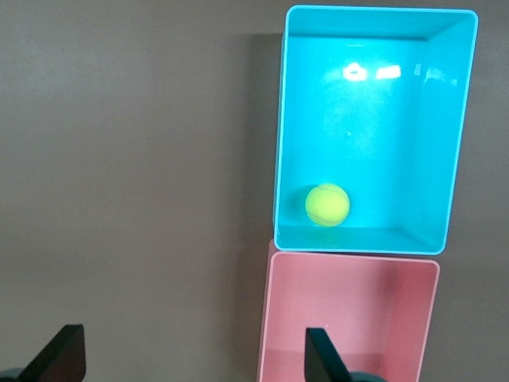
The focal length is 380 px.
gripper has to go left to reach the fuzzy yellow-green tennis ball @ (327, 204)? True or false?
false
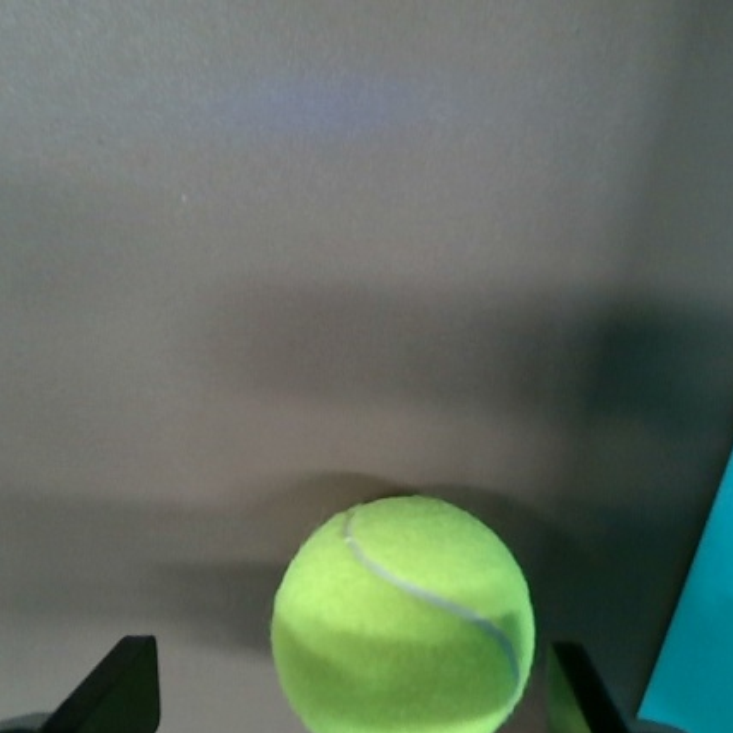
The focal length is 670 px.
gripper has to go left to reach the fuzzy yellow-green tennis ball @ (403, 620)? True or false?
false
